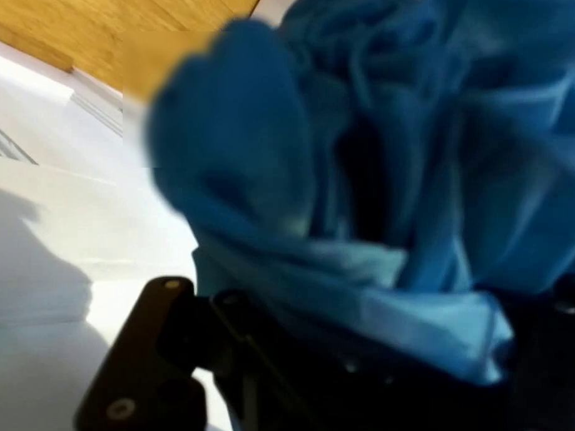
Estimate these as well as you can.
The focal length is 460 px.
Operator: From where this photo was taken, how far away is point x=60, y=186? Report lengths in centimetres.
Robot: Around 39.1 centimetres.
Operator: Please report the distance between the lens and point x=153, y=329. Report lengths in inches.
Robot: Approximately 4.3 inches.
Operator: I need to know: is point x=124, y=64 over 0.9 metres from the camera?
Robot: Yes
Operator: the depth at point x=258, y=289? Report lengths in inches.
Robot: About 4.5 inches.
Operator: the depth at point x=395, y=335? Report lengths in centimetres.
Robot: Somewhere near 9.9 centimetres.
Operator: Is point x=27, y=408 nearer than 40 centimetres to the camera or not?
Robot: Yes
